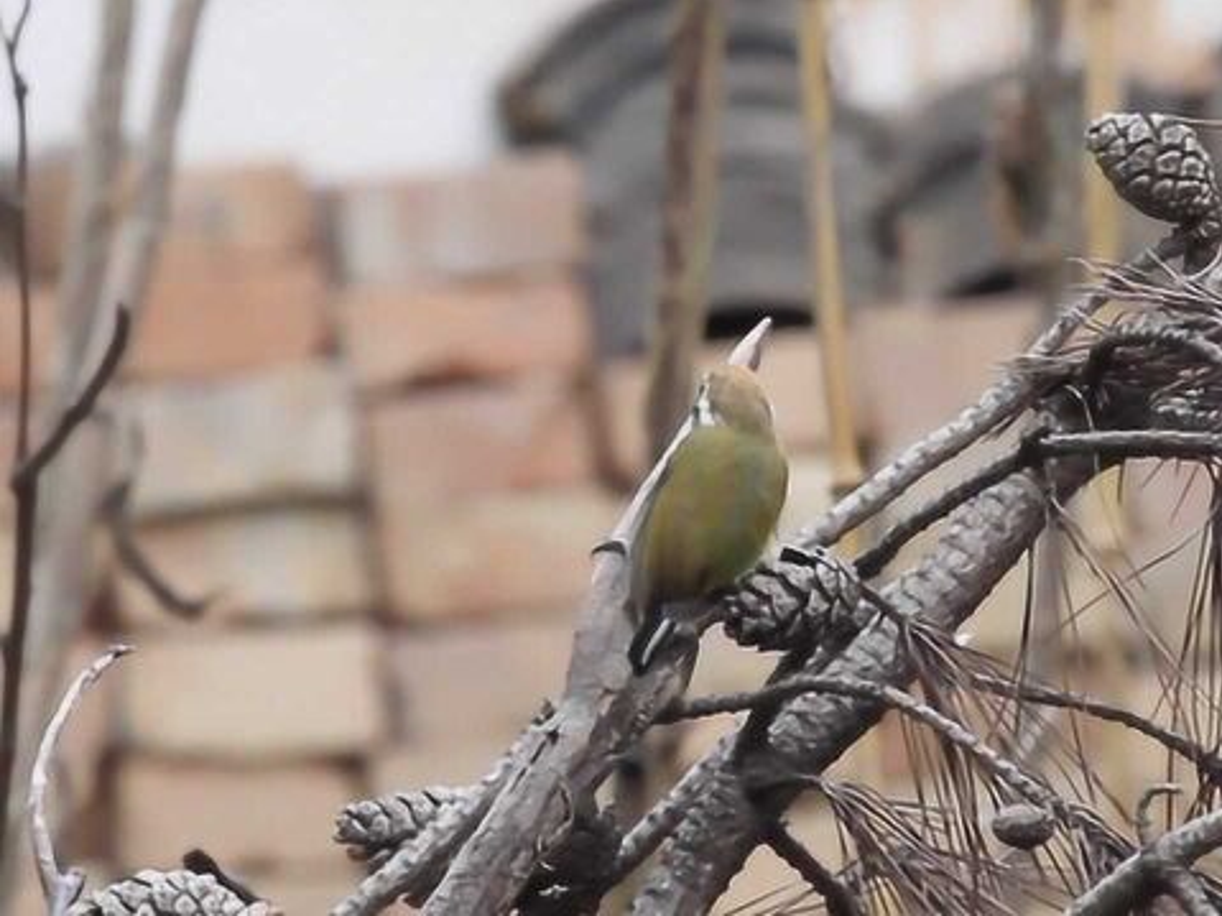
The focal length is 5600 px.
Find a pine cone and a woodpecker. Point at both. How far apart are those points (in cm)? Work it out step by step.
Pine cone: pixel (797, 603), depth ≈ 152.0 cm
Woodpecker: pixel (707, 501), depth ≈ 149.6 cm
Difference in the image plane ≈ 3.7 cm
Depth difference = 152.0 - 149.6 = 2.4 cm
Distance = sqrt(difference in the image plane^2 + depth difference^2) = sqrt(3.7^2 + 2.4^2) = 4.4 cm
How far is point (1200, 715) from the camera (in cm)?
169.2
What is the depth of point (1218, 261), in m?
1.678
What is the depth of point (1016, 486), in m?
1.653
